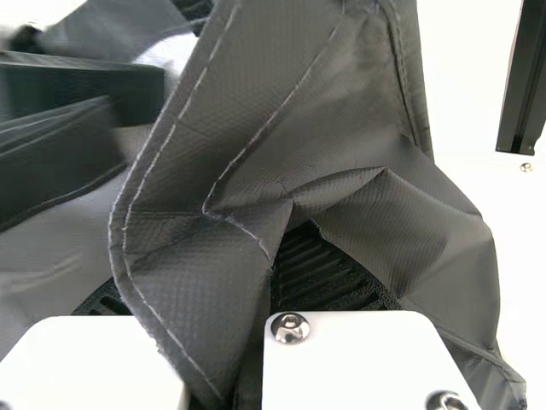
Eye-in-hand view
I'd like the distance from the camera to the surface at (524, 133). approx. 15.0in
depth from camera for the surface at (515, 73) approx. 12.8in
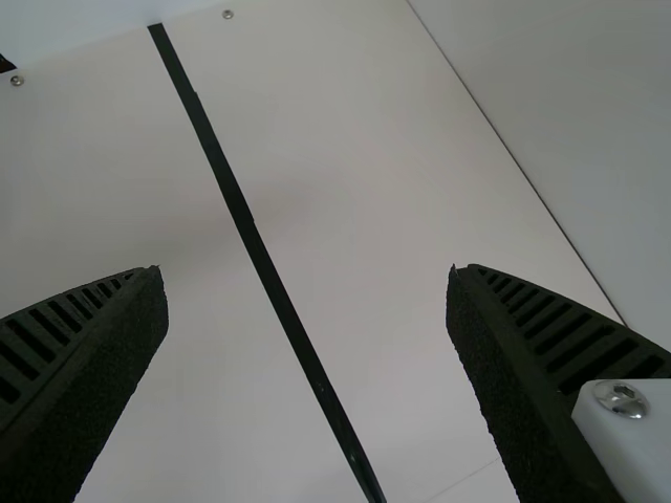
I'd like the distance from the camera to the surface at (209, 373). approx. 15.2in
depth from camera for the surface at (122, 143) approx. 17.8in
